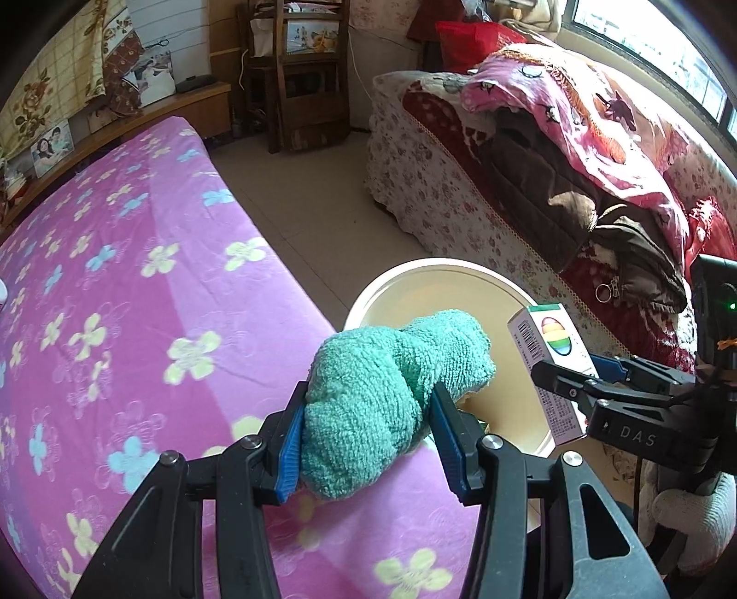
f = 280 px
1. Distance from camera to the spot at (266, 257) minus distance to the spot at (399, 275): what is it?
-4.5 inches
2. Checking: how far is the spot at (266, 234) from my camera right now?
33.2 inches
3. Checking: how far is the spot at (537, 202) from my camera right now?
16.1 inches
